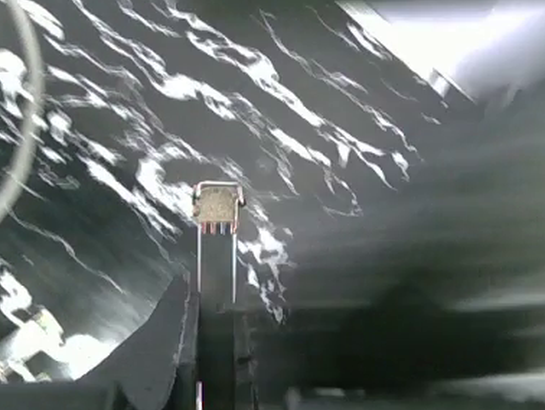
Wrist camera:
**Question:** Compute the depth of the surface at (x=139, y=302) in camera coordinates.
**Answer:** 41.1 cm

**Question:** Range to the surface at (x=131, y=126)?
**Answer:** 44.0 cm

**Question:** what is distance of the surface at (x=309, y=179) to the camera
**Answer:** 49.5 cm

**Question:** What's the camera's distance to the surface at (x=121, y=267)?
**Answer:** 41.2 cm

